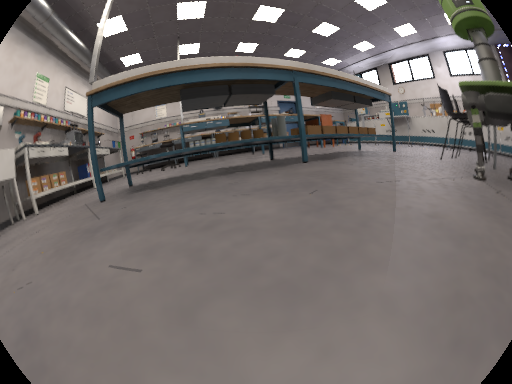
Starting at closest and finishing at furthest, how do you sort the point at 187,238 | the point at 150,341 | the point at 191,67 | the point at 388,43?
1. the point at 150,341
2. the point at 187,238
3. the point at 191,67
4. the point at 388,43

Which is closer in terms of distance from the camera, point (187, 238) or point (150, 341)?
point (150, 341)

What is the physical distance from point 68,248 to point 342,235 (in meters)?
0.781

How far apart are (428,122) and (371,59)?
4.181m

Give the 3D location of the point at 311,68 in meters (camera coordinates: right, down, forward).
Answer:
(0.521, -1.160, 1.337)

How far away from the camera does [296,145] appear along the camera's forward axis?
7775 mm

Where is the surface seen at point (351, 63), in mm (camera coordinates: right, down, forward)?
(4073, -5481, 5427)

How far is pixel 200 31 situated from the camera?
314.8cm

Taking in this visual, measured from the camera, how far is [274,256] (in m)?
0.290

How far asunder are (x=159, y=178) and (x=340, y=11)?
539.2cm

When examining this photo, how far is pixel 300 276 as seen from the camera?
23.1cm

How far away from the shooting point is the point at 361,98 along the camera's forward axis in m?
2.016

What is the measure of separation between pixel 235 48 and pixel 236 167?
5.113 m

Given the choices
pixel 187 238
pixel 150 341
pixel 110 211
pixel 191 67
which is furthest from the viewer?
pixel 191 67

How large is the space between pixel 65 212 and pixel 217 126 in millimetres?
3040

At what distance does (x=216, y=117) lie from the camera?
349.9 cm

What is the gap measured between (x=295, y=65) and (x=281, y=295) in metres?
1.692

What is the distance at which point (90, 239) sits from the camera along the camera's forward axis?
39.1 centimetres

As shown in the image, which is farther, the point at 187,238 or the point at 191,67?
the point at 191,67

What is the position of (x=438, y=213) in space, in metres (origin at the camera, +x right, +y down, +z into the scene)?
(0.473, 0.056, 0.285)

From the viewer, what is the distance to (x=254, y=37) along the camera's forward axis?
152.12 inches

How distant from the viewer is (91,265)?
0.853 ft

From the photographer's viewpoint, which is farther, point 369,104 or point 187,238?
point 369,104
